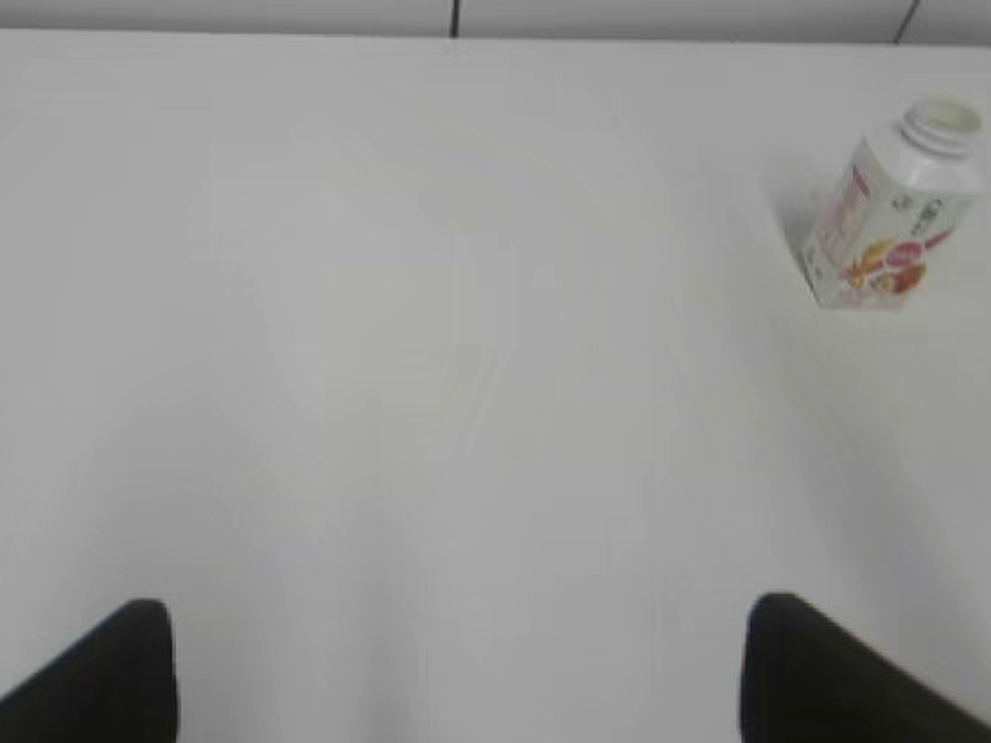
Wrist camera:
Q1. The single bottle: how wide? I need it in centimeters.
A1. 5.6

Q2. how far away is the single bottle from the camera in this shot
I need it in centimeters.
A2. 40.9

